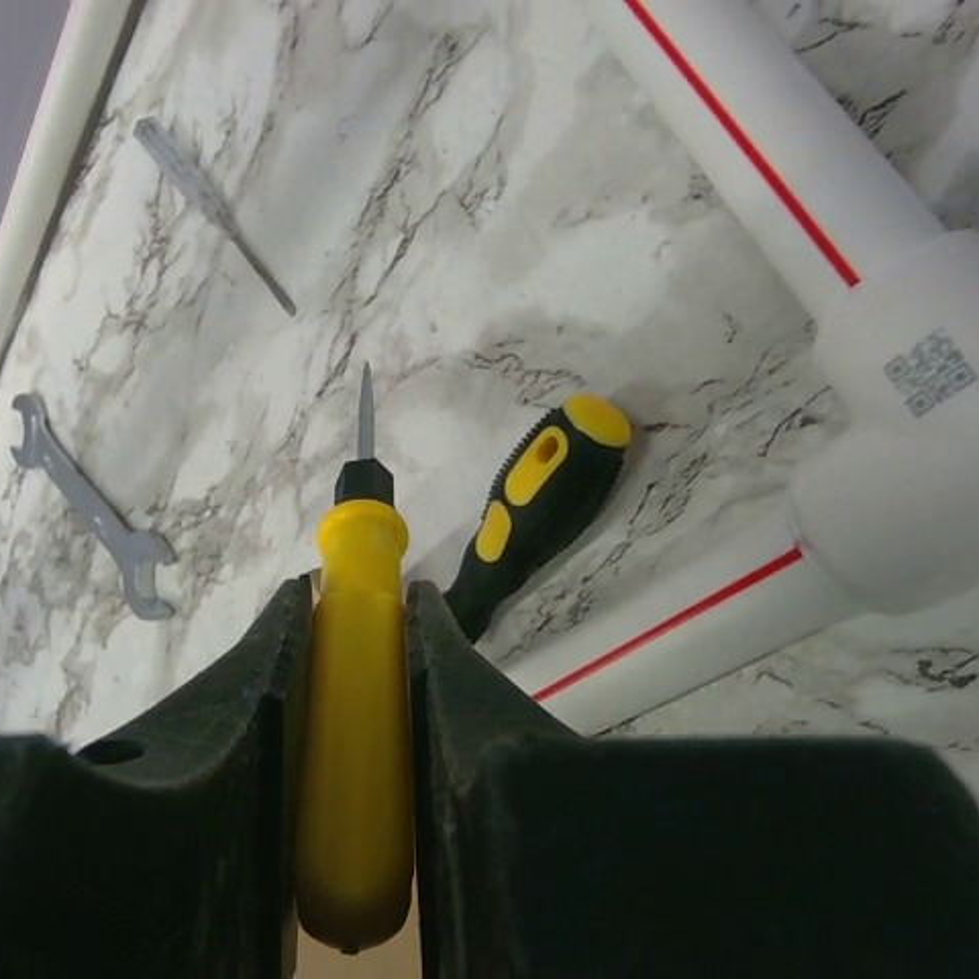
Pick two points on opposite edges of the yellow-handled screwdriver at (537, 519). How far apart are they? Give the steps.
Actual span ≈ 2.4 cm
Opposite edges: (494, 484), (569, 544)
Span in pixels = √((569 - 494)² + (544 - 484)²) = 96 px
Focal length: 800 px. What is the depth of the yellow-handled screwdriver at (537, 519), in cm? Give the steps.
Depth = focal length · actual span / span in pixels = 800 · 2.4 / 96 = 20.0 cm
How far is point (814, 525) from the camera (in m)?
0.141
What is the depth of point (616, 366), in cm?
20.3
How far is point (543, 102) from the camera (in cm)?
21.6
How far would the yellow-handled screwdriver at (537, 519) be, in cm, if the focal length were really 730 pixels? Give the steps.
Depth = focal length · actual span / span in pixels = 730 · 2.4 / 96 = 18.2 cm
